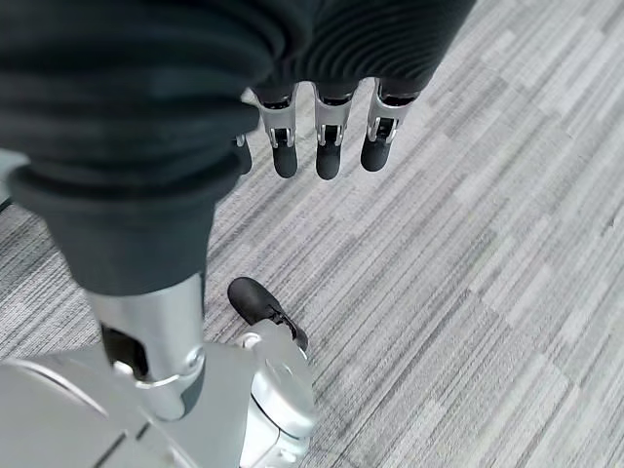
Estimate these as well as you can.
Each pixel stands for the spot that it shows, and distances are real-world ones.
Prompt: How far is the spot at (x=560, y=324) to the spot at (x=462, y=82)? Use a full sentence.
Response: In the real scene, the spot at (x=560, y=324) and the spot at (x=462, y=82) are separated by 51.1 cm, point to point.

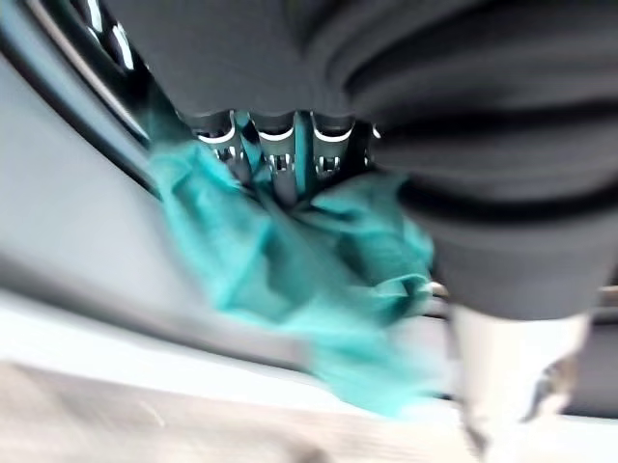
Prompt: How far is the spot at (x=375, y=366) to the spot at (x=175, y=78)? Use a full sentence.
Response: In the real scene, the spot at (x=375, y=366) and the spot at (x=175, y=78) are separated by 14.0 cm, point to point.

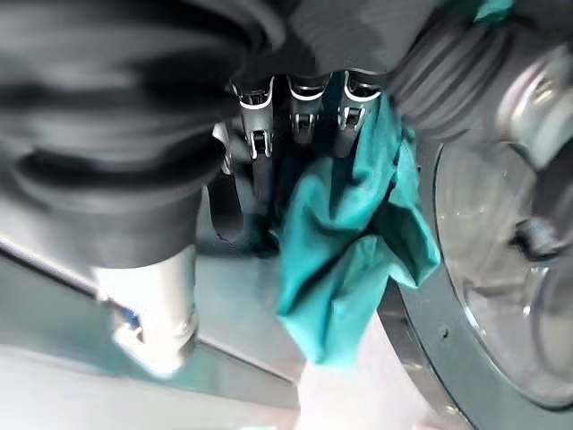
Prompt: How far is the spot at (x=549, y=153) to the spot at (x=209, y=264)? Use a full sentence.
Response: In the real scene, the spot at (x=549, y=153) and the spot at (x=209, y=264) are separated by 16.0 cm, point to point.

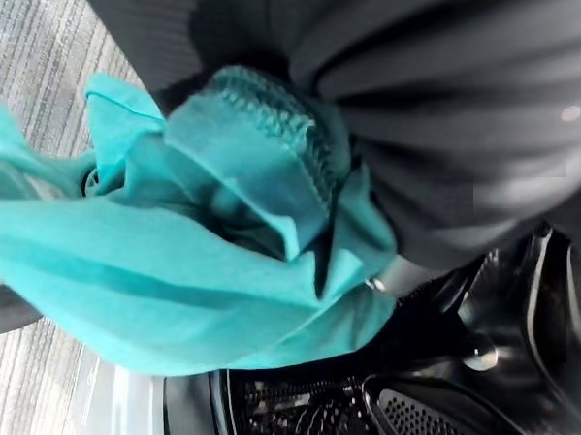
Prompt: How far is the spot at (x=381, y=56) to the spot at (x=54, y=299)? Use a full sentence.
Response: In the real scene, the spot at (x=381, y=56) and the spot at (x=54, y=299) are separated by 9.4 cm, point to point.

